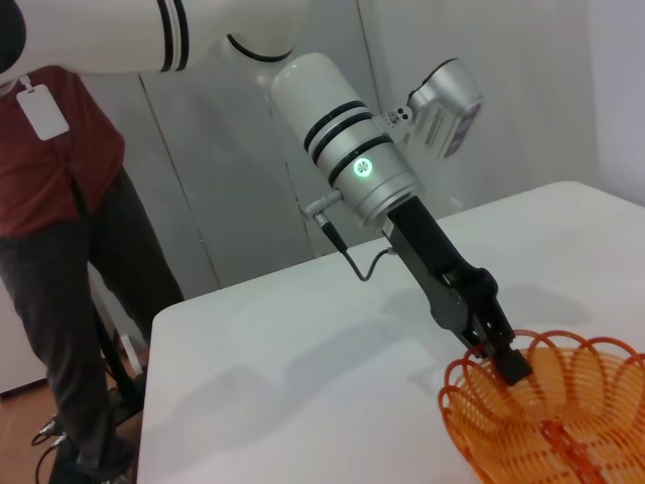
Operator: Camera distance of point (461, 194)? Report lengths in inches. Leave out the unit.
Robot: 64.6
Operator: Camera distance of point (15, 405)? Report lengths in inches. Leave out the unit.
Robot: 88.2
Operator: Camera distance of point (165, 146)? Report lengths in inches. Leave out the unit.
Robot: 79.8
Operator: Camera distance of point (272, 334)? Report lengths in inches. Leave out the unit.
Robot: 26.4
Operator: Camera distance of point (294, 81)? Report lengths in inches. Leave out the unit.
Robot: 18.4
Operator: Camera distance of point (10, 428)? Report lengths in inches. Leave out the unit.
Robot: 83.1
